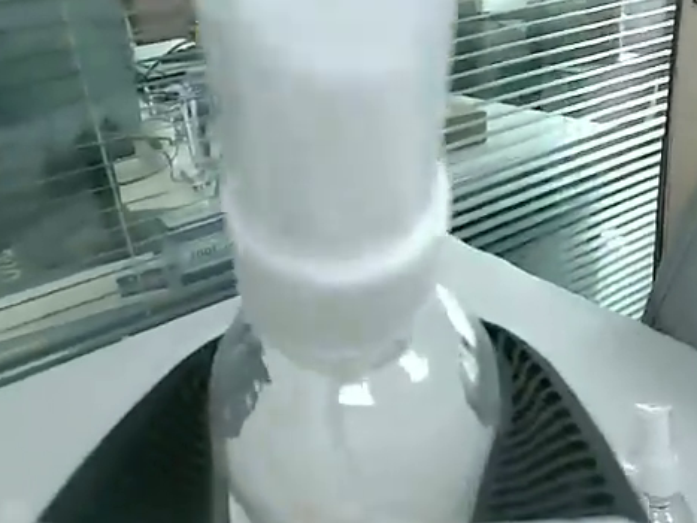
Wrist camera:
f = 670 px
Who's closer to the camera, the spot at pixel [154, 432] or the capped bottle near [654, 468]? the spot at pixel [154, 432]
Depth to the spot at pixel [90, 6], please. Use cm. 67.3cm
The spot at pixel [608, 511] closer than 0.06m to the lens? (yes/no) no
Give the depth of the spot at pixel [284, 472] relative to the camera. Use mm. 98mm
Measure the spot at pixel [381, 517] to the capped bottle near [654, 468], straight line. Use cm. 27.4cm
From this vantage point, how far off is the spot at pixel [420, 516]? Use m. 0.099m
